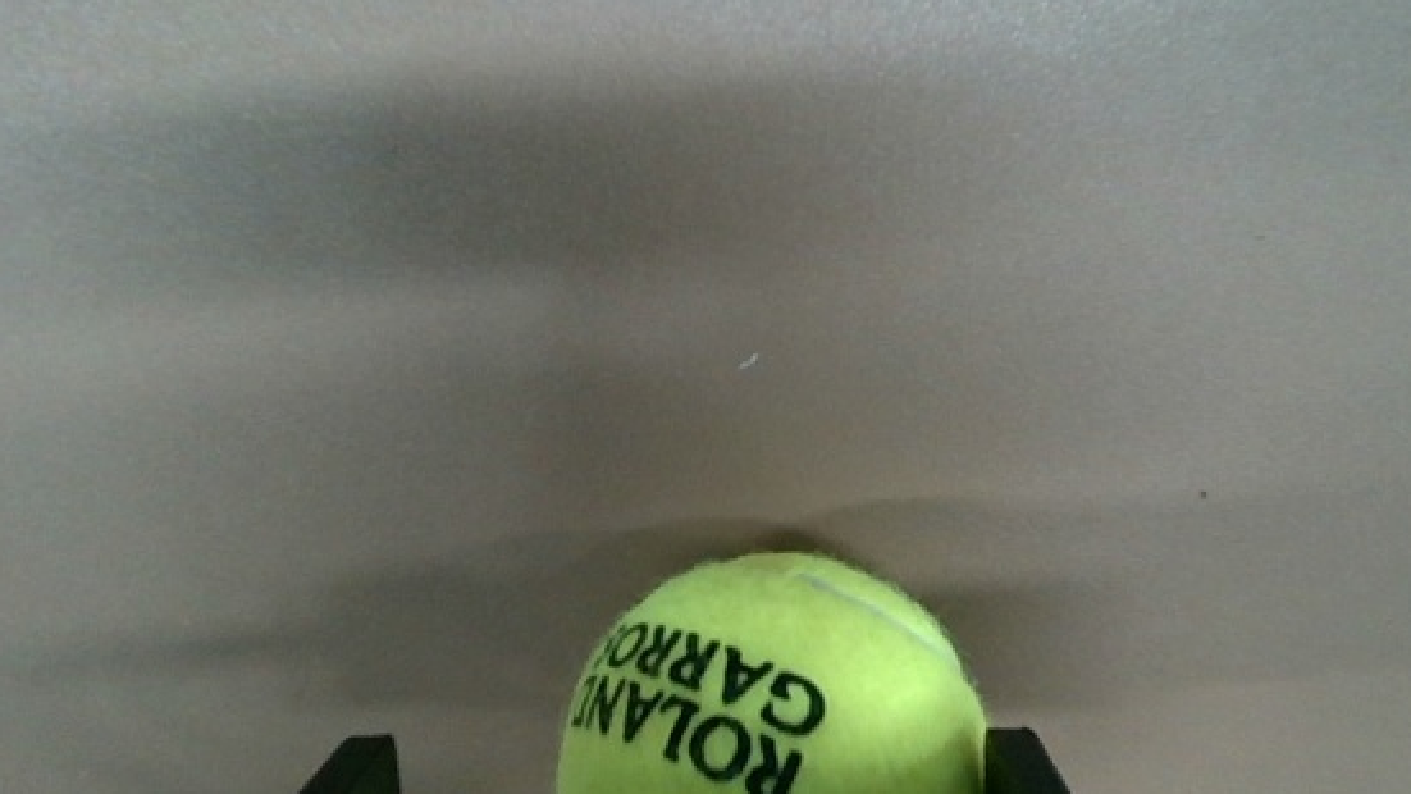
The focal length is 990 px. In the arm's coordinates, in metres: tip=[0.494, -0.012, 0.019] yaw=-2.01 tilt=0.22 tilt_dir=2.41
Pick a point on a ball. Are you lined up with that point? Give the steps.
Ball: at (777, 767)
Spot straight below the gripper: (693, 754)
Error right in the picture ≈ 0.015 m
Error up in the picture ≈ 0.022 m
Picture right, in the arm's axes = (cos(yaw), sin(yaw)) = (cos(-2.01), sin(-2.01)) = (-0.425, -0.905)
Picture up, in the arm's axes = (-sin(yaw), cos(yaw)) = (0.905, -0.425)
Move = error right * picture right + error up * picture up = 0.015 * (-0.425, -0.905) + 0.022 * (0.905, -0.425) = (0.014, -0.023) m
Target = tip + move = (0.494, -0.012) + (0.014, -0.023) = (0.508, -0.035) m
Length of the move = sqrt(0.014^2 + (-0.023)^2) = 0.027 m
Lined up (within 0.02 m)? 0.027 >= 0.02, so no
